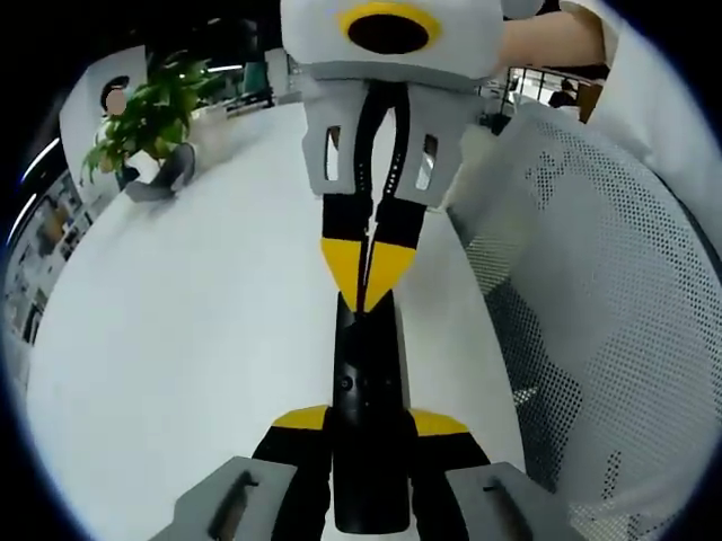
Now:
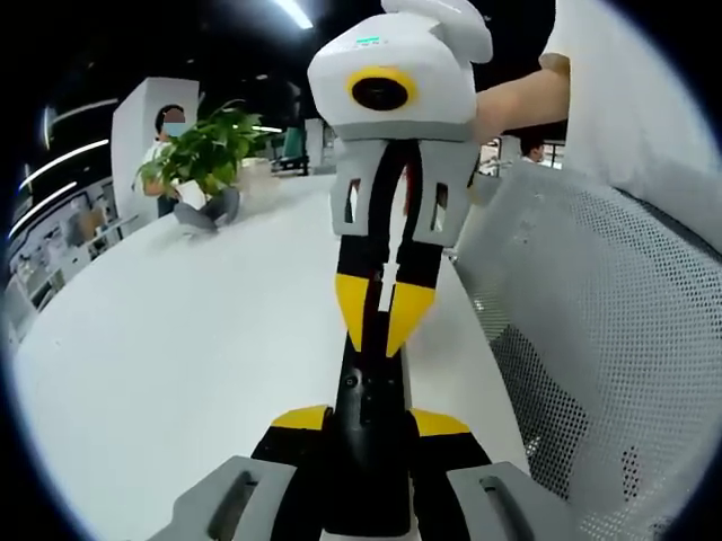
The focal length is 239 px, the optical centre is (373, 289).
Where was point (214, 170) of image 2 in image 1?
[162, 132]
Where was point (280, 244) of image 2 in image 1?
[243, 200]
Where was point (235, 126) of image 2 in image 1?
[182, 78]
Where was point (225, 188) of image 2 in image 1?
[177, 147]
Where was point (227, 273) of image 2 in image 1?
[190, 251]
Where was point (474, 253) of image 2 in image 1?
[471, 197]
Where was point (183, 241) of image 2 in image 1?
[143, 217]
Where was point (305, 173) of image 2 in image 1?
[270, 104]
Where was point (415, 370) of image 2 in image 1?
[412, 359]
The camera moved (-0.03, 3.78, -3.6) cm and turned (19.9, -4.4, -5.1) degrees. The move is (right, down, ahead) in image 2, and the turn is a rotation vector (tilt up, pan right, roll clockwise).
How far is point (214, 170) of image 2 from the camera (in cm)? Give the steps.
Same point in image 1: (162, 132)
Lens distortion: too large to triangulate
Depth: about 41.4 cm
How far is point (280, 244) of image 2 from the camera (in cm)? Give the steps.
Same point in image 1: (243, 200)
Lens distortion: too large to triangulate
Depth: about 34.5 cm
